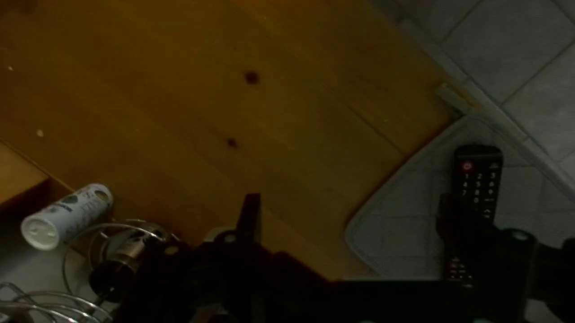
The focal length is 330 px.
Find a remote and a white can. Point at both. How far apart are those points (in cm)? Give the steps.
Remote: at (478, 165), depth ≈ 30.8 cm
White can: at (52, 225), depth ≈ 33.6 cm
Difference across the image ≈ 42.2 cm
Depth difference = 33.6 − 30.8 = 2.8 cm
Distance = √(difference across the image² + depth difference²) = √(42.2² + 2.8²) = 42.3 cm
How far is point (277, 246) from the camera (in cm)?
41.1
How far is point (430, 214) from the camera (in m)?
0.361
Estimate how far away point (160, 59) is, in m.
0.349
